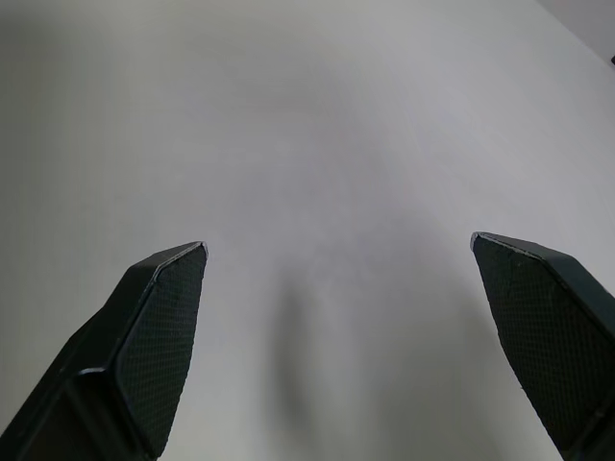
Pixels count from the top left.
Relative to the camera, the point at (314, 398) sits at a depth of 14.2 centimeters.
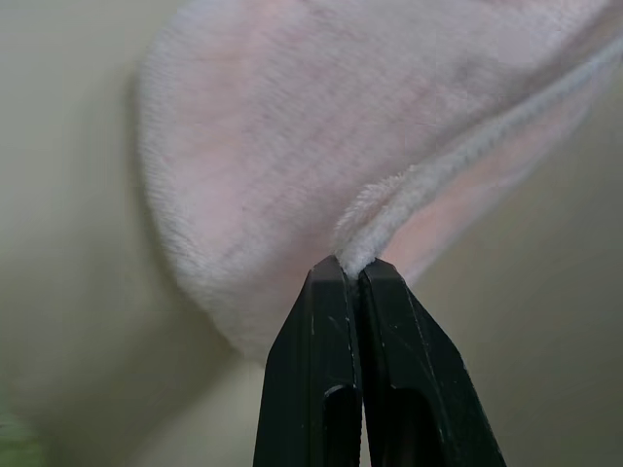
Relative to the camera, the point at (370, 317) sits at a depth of 6.9 centimeters.
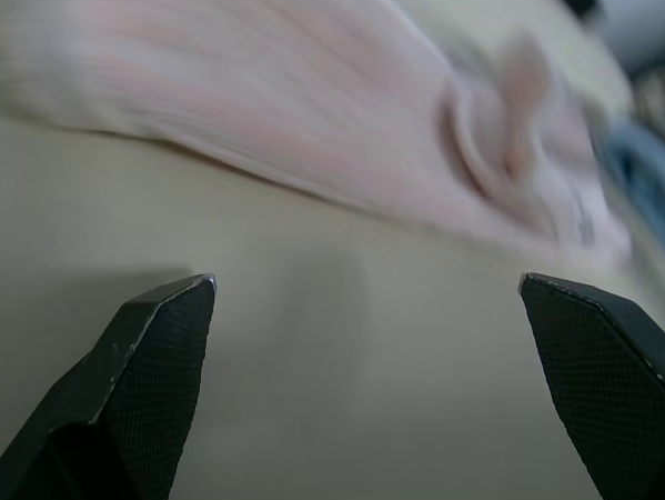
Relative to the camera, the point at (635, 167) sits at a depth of 38.4 centimeters.
